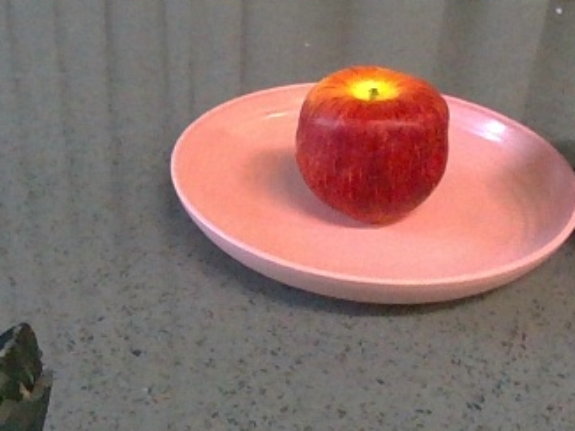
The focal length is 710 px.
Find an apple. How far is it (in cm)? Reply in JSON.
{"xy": [371, 145], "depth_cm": 30.4}
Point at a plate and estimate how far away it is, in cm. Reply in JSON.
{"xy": [235, 184], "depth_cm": 36.3}
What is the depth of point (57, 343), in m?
0.27
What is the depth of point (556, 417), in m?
0.24
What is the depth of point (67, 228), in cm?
33.6
